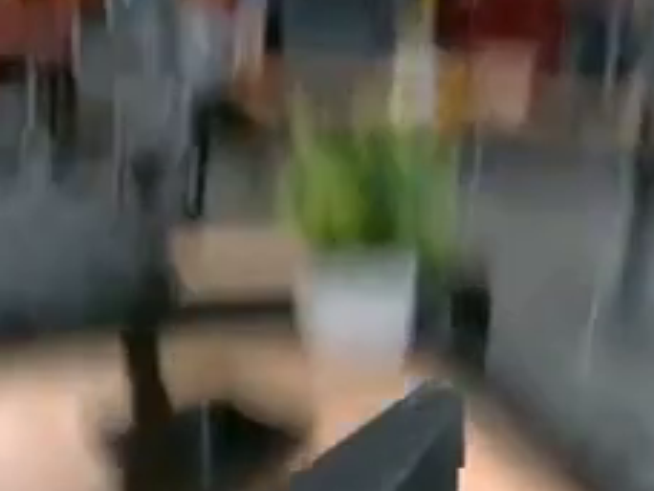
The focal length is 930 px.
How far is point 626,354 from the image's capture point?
269.6cm

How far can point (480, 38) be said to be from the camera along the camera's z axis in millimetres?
3892

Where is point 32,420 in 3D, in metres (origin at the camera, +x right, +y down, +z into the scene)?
(-0.147, 0.091, 0.526)

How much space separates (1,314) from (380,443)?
21.2 centimetres

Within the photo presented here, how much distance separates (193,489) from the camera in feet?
1.523

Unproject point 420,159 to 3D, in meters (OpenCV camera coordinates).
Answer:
(0.060, -0.054, 0.580)

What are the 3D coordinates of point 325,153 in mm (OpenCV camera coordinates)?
(2, -55, 575)

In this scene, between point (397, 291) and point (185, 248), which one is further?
point (185, 248)

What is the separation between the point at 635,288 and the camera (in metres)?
3.140

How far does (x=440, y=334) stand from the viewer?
24.57 inches

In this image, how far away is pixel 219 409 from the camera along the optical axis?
53.5cm

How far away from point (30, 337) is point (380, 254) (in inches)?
12.40

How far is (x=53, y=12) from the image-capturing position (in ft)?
6.769

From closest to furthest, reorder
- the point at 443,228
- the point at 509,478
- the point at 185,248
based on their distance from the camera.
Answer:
the point at 509,478 < the point at 443,228 < the point at 185,248

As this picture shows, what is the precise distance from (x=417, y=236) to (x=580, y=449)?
0.168 meters

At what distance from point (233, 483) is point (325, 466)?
402mm

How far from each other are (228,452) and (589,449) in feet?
0.629

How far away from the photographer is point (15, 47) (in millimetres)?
2069

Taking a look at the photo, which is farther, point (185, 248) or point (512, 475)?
point (185, 248)

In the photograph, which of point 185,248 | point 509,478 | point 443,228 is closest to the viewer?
point 509,478

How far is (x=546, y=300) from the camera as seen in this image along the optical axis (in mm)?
3088

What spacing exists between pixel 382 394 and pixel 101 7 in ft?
5.491
